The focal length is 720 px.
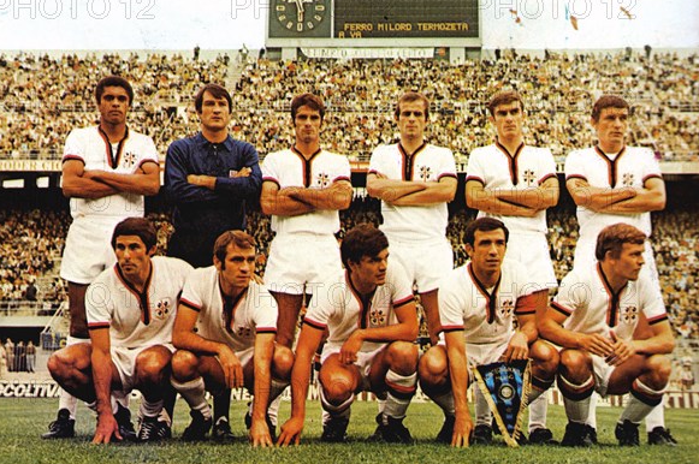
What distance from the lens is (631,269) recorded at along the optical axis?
4.77 m

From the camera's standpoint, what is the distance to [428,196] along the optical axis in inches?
195

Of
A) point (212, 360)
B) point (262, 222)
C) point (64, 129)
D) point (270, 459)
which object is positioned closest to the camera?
point (270, 459)

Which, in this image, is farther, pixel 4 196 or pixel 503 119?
pixel 4 196

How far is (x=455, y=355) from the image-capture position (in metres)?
4.47

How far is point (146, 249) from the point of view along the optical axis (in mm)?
4624

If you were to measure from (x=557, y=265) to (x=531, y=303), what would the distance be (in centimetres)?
130

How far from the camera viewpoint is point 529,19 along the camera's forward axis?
5.12 metres

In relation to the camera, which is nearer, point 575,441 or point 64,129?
point 575,441

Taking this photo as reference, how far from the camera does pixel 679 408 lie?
7247mm

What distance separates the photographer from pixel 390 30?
5417 mm

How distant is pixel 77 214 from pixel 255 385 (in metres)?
1.82

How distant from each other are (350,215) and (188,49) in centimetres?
180

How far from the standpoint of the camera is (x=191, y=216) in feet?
15.9

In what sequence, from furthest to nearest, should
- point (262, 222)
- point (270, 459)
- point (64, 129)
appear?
1. point (64, 129)
2. point (262, 222)
3. point (270, 459)

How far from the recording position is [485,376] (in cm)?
467

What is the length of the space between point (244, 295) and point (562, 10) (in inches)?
116

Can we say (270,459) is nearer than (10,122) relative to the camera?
Yes

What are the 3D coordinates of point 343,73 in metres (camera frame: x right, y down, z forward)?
(-0.05, -1.27, 5.75)

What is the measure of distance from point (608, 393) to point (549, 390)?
38cm

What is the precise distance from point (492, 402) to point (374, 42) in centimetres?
280

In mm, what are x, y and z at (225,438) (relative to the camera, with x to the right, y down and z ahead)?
(-788, 1311, 4563)

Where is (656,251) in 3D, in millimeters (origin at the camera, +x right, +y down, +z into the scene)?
(2726, 176, 6381)
